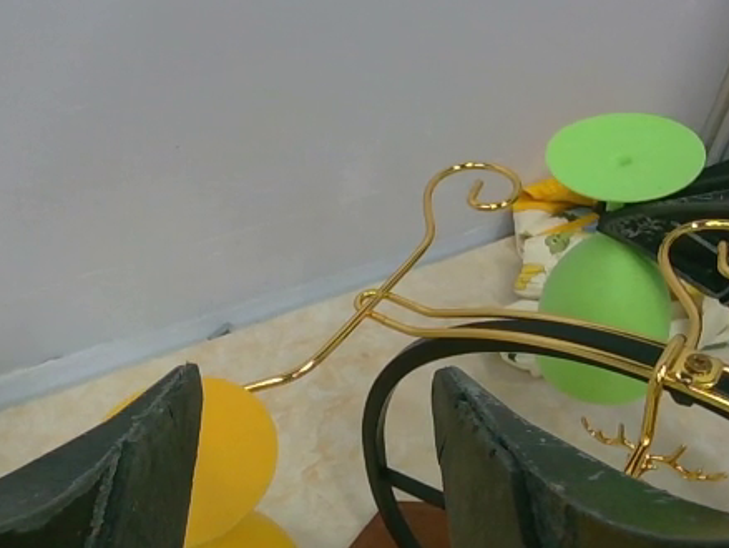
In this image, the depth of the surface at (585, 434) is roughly 54.5 centimeters.
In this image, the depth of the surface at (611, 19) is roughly 66.2 centimeters.
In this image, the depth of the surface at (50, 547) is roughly 6.3 centimeters.
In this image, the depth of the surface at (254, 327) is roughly 62.5 centimeters.
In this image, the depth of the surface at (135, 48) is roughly 45.7 centimeters.
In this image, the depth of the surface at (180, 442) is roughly 12.3 centimeters.
